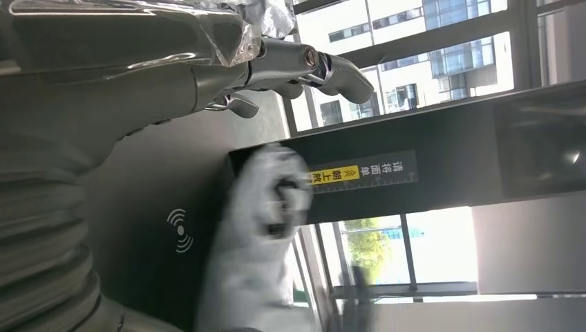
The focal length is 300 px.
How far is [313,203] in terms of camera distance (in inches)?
18.16
